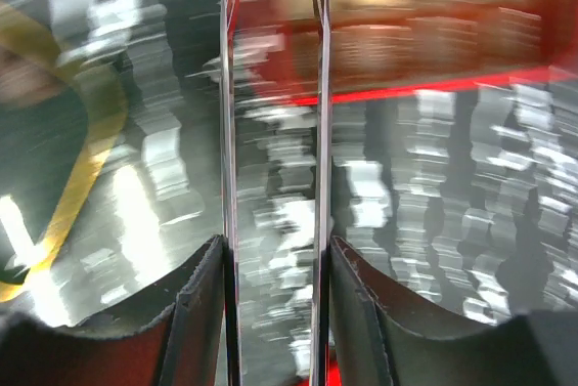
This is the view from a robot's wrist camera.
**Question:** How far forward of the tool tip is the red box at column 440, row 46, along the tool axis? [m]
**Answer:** Around 0.169 m

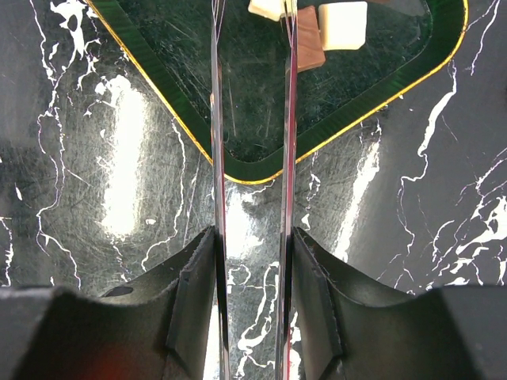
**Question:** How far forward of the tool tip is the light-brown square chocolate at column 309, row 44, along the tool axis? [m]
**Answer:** Around 0.110 m

